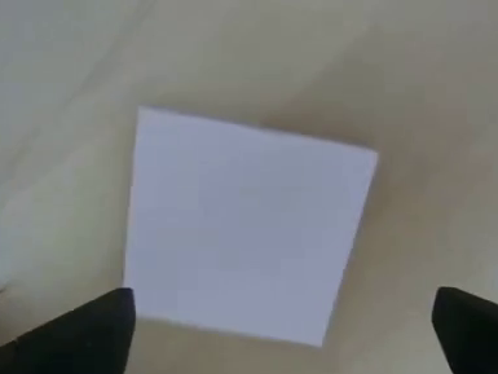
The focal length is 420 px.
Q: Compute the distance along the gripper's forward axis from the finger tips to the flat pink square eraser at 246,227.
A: 4.3 centimetres
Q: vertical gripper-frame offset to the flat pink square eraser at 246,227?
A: up by 0.9 centimetres
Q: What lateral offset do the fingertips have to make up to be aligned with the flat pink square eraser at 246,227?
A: left by 0.9 centimetres
